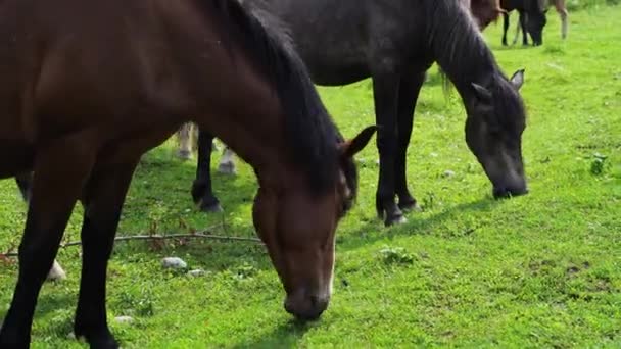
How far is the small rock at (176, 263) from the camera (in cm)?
573.4
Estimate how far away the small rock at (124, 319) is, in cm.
484.8
